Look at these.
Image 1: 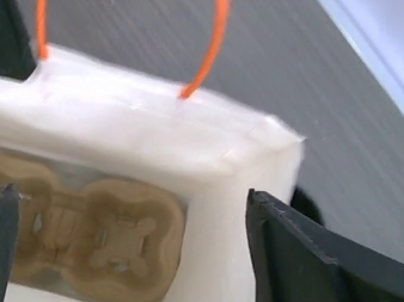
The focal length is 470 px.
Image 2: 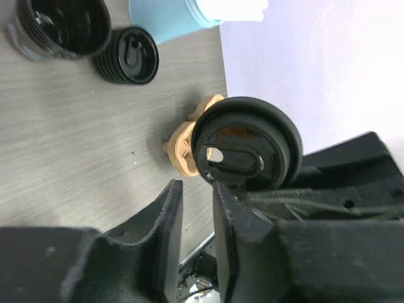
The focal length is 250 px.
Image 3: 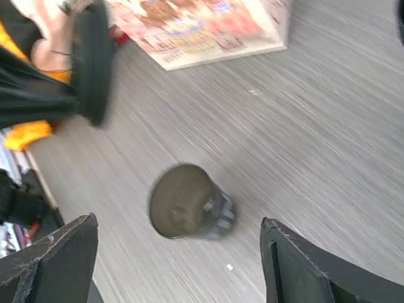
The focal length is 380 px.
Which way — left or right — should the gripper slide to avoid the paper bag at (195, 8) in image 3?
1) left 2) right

1

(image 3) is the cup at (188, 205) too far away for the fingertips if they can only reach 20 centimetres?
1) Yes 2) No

1

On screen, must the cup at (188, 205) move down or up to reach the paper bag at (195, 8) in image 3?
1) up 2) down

1

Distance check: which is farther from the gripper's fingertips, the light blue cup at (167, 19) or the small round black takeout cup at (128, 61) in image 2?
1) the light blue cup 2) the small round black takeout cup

1

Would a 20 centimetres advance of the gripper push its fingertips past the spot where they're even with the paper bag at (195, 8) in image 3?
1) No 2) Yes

1

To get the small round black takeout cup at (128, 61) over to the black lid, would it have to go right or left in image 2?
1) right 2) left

1

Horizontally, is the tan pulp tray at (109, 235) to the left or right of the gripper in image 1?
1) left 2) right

1

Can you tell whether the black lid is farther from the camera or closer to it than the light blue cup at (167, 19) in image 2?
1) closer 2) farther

1

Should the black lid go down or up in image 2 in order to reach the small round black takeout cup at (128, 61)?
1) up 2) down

1

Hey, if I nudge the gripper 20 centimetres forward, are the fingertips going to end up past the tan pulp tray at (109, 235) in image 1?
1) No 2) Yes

2

